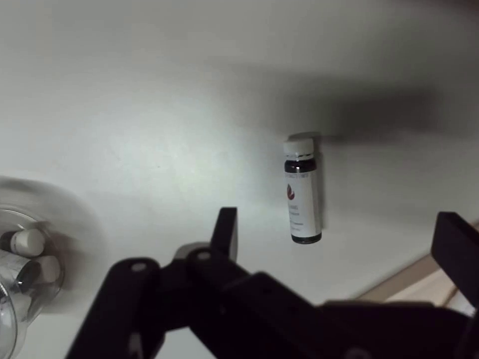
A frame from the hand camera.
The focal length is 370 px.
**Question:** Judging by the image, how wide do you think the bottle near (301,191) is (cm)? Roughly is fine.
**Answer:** about 2 centimeters

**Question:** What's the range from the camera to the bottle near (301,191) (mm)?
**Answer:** about 265 millimeters

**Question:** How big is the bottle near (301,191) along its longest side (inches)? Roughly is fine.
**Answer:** about 3 inches

